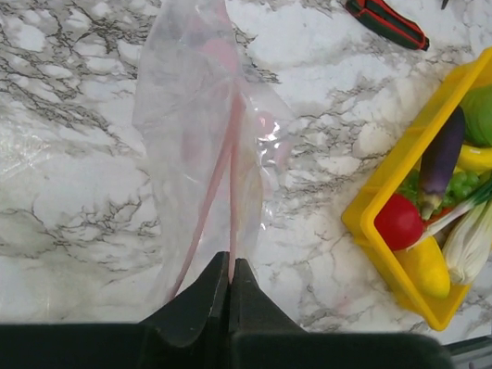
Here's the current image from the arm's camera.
1. left or right of the gripper, the red tomato at (397, 222)?
Right, as far as I can tell.
2. What's the forward offset of the red tomato at (397, 222) from the fingertips along the tool axis? A rough figure will do.
0.20 metres ahead.
